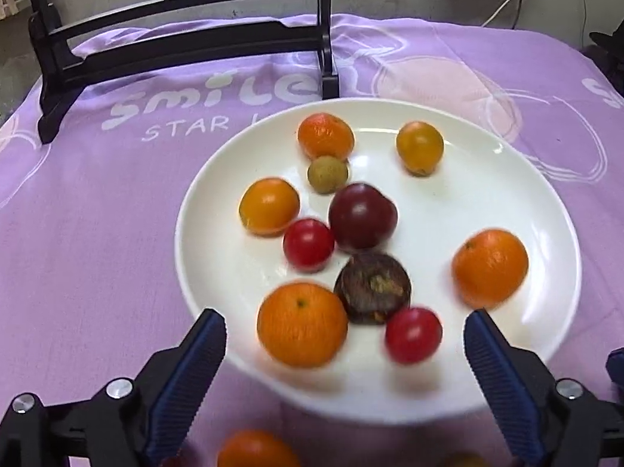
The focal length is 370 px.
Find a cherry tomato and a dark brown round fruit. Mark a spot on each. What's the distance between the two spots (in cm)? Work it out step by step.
Cherry tomato: pixel (412, 335), depth ~ 16.8 cm
Dark brown round fruit: pixel (374, 287), depth ~ 18.9 cm
Gap in the image plane ~ 2.7 cm
Depth gap = 18.9 - 16.8 = 2.1 cm
Total distance = sqrt(gap in the image plane**2 + depth gap**2) = sqrt(2.7**2 + 2.1**2) = 3.4 cm
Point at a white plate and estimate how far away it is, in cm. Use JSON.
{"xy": [541, 180], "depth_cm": 24.4}
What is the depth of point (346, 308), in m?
0.186
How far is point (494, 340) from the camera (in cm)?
9.5
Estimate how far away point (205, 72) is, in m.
0.386
